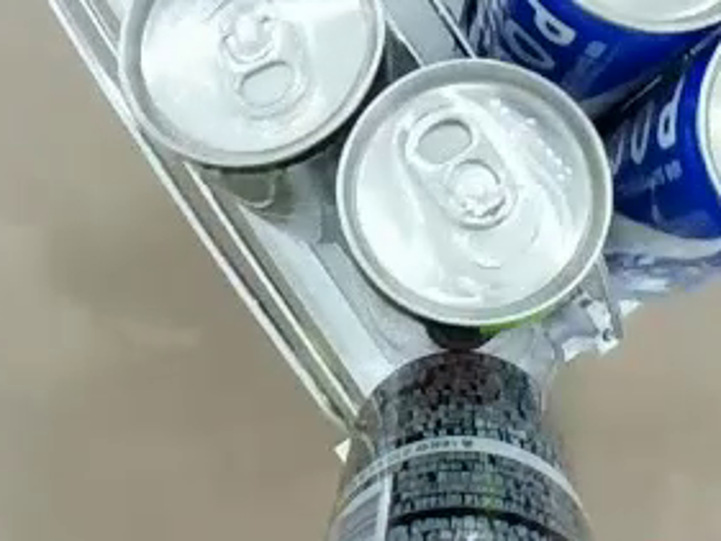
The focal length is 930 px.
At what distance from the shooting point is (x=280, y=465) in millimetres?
300

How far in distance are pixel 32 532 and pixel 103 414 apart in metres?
0.051

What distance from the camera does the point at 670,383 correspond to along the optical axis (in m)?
0.297

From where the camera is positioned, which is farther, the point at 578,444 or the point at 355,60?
the point at 578,444

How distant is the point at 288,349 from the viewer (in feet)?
0.986

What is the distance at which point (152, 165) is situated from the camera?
0.303m

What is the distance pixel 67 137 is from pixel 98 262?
4.4 centimetres

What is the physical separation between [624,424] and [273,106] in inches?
7.25

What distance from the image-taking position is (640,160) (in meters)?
0.191

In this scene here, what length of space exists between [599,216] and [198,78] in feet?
0.255

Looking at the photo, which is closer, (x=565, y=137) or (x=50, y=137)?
(x=565, y=137)

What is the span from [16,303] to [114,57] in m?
0.089

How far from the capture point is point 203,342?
30.1 cm

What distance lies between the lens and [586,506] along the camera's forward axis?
29.7 centimetres

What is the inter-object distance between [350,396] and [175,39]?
0.157 meters

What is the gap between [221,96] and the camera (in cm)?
17.0

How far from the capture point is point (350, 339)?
0.289m

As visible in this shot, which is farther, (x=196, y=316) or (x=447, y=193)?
(x=196, y=316)

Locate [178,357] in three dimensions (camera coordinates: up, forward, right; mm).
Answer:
(-28, 301, -60)

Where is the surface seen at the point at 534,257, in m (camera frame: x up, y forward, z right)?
(0.002, 0.153, 0.029)

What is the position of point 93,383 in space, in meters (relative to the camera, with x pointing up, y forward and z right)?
(-0.037, 0.302, -0.090)
